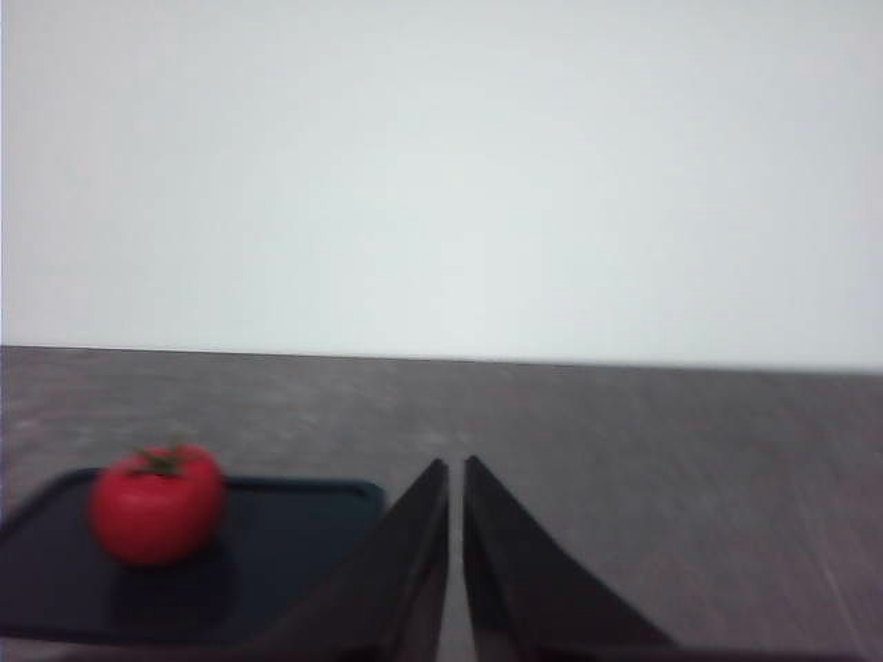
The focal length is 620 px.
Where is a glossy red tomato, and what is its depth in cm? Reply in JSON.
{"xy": [156, 505], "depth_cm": 38.2}
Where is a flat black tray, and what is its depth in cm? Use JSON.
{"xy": [298, 553], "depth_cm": 42.1}
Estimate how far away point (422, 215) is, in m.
0.70
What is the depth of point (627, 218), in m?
0.69
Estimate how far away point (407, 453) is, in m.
0.55
